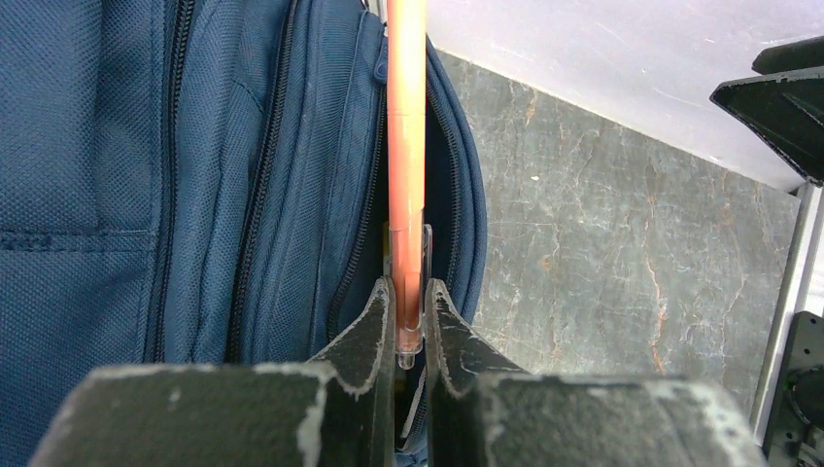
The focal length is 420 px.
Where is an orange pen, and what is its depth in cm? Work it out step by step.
Location: (406, 146)
Edges: (389, 184), (425, 184)
Size in the image = 425 - 389 = 36 px
Physical size ≈ 1.1 cm
Depth = focal length × physical size / size in the image = 420 × 1.1 / 36 = 12.8 cm
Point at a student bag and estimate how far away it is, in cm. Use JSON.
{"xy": [194, 195], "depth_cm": 12.0}
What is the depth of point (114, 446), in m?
0.031
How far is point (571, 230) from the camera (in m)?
0.549
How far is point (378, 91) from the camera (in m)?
0.200
